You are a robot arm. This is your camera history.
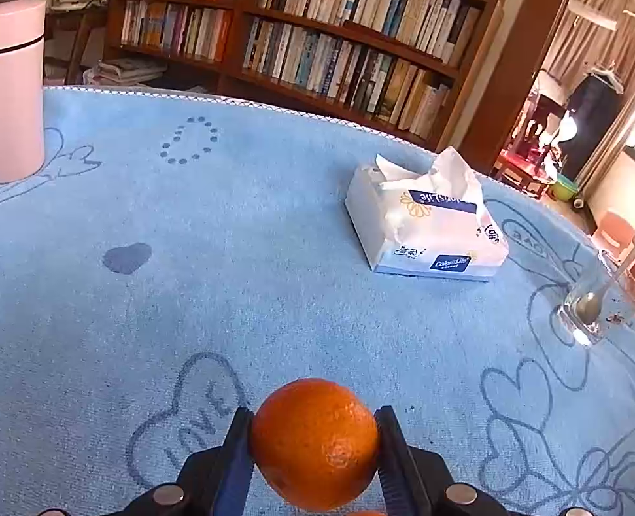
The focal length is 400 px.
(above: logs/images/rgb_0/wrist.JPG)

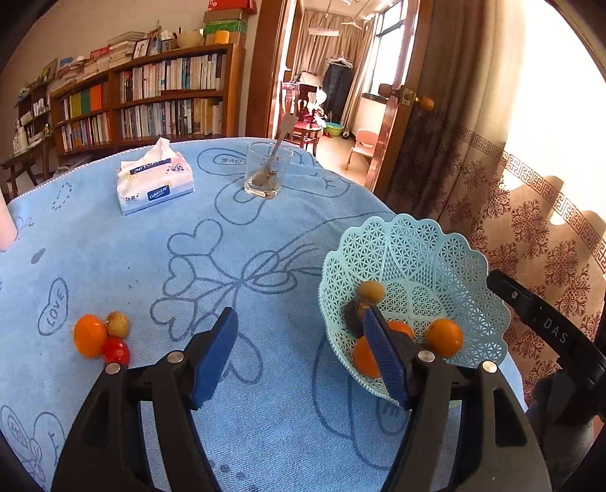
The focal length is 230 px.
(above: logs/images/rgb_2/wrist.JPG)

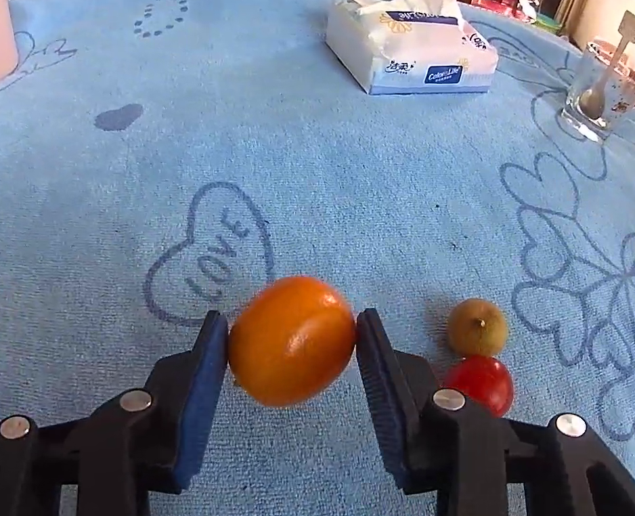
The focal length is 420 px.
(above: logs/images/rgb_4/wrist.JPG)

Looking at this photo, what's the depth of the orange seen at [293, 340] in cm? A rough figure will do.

11

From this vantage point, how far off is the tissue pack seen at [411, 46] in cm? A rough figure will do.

27

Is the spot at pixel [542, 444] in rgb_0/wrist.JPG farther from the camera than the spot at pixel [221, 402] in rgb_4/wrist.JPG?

Yep.

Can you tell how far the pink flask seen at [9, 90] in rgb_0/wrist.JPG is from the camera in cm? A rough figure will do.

23

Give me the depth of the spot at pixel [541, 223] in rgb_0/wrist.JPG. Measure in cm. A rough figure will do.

45

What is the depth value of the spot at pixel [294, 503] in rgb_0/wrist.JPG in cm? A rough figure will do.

10

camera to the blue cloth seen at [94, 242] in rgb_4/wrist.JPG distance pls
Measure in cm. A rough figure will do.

18

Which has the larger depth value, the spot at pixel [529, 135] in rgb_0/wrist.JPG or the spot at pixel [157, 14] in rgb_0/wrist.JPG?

spot at pixel [529, 135] in rgb_0/wrist.JPG

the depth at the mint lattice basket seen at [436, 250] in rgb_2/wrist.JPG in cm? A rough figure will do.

25

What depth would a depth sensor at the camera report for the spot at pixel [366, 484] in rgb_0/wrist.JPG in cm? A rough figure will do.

10

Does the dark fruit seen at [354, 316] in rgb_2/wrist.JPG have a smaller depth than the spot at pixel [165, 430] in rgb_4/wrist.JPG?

Nope.

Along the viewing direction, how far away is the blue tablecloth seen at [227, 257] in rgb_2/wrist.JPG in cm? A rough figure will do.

26

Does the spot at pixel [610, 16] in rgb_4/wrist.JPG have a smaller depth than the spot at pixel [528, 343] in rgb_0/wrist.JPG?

Nope.

